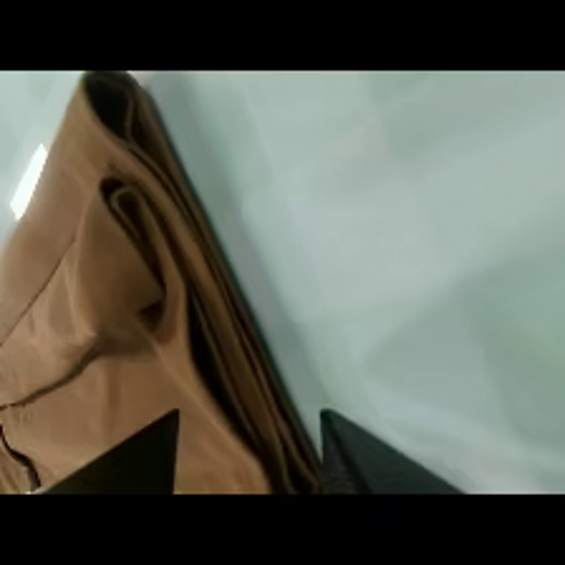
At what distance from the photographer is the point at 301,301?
185 mm

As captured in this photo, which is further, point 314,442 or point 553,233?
point 314,442

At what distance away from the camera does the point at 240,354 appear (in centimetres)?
20.6

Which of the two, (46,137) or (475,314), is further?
(46,137)

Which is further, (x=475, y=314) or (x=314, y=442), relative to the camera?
(x=314, y=442)

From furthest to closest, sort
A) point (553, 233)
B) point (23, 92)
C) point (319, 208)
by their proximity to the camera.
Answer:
1. point (23, 92)
2. point (319, 208)
3. point (553, 233)

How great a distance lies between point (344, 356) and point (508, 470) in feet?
0.181

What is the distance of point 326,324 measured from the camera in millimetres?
180

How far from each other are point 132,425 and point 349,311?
0.134 meters

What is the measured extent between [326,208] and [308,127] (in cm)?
2.2

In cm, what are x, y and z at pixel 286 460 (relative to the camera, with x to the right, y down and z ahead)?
(1.5, 5.4, 21.3)

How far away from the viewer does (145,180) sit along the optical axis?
195 mm

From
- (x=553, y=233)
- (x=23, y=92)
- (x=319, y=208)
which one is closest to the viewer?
(x=553, y=233)

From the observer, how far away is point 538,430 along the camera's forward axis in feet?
0.453

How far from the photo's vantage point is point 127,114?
0.643 ft

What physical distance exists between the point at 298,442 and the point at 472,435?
0.073 meters

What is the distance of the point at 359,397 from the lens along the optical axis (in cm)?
18.2

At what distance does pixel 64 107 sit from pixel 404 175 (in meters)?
0.168

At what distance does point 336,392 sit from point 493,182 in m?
0.089

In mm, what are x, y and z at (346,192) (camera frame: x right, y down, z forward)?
(27, -32, 153)

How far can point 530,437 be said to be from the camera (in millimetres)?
140

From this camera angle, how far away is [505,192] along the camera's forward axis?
12.1cm

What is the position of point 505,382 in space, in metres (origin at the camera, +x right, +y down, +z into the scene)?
(0.063, 0.016, 0.140)
